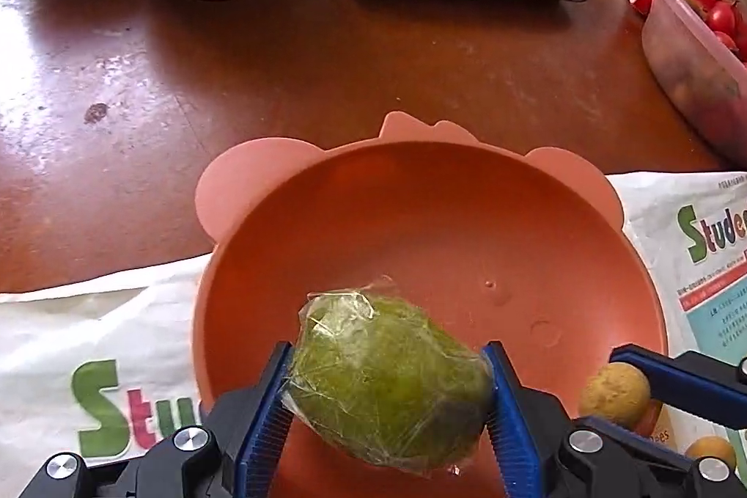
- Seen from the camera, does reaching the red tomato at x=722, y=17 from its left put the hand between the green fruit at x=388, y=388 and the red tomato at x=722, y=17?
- Yes.
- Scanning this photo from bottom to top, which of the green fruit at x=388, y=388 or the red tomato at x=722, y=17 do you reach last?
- The red tomato.
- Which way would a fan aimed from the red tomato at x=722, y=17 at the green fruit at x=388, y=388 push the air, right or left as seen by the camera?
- Left.
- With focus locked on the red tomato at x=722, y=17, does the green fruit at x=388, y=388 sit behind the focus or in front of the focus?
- In front of the focus.
